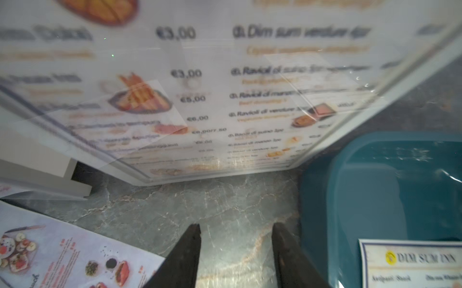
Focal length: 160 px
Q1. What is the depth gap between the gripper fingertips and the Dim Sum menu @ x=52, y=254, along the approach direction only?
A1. about 2.8 centimeters

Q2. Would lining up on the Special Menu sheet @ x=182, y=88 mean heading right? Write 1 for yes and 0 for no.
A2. 0

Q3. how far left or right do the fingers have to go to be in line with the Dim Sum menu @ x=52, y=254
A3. 16.8 centimeters to the left

